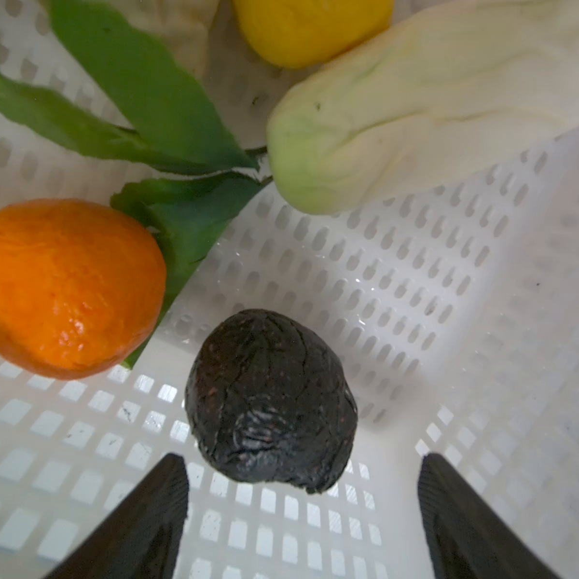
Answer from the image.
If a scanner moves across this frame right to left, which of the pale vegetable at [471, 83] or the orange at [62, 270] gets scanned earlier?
The pale vegetable.
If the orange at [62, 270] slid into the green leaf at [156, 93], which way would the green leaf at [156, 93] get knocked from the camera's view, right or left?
Right.
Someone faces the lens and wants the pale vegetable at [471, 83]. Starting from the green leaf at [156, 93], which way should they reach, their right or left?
Left.
